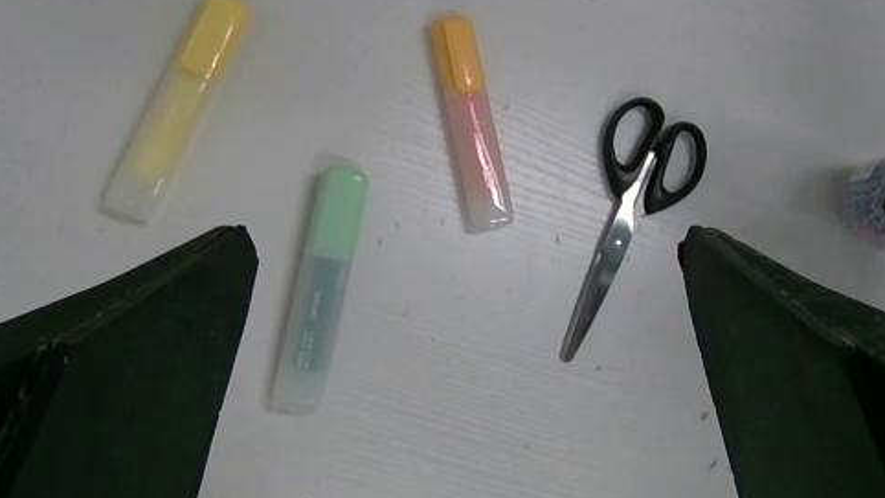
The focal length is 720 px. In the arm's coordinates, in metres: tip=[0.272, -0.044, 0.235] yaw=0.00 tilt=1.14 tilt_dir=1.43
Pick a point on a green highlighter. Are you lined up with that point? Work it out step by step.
Green highlighter: pixel (316, 304)
Where the gripper would land if it went straight down: (353, 296)
Gap right in the image ≈ -0.018 m
Gap up in the image ≈ -0.005 m
Image right, in the arm's axes = (cos(yaw), sin(yaw)) = (cos(0.00), sin(0.00)) = (1.000, 0.000)
Image up, in the arm's axes = (-sin(yaw), cos(yaw)) = (0.000, 1.000)
Move = gap right · image right + gap up · image up = -0.018 · (1.000, 0.000) + (-0.005) · (0.000, 1.000) = (-0.018, -0.005) m
New position = tip + move = (0.272, -0.044) + (-0.018, -0.005) = (0.254, -0.049) m
Distance to move = √((-0.018)² + (-0.005)²) = 0.019 m
Lined up (within 0.02 m)? 0.019 < 0.02, so yes
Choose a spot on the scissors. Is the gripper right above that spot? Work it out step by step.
Scissors: pixel (634, 179)
Where the gripper would land if it went straight down: (353, 296)
Gap right in the image ≈ 0.156 m
Gap up in the image ≈ 0.067 m
Image right, in the arm's axes = (cos(yaw), sin(yaw)) = (cos(0.00), sin(0.00)) = (1.000, 0.000)
Image up, in the arm's axes = (-sin(yaw), cos(yaw)) = (0.000, 1.000)
Move = gap right · image right + gap up · image up = 0.156 · (1.000, 0.000) + 0.067 · (0.000, 1.000) = (0.156, 0.067) m
New position = tip + move = (0.272, -0.044) + (0.156, 0.067) = (0.428, 0.023) m
Distance to move = √(0.156² + 0.067²) = 0.170 m
Lined up (within 0.02 m)? 0.170 ≥ 0.02, so no
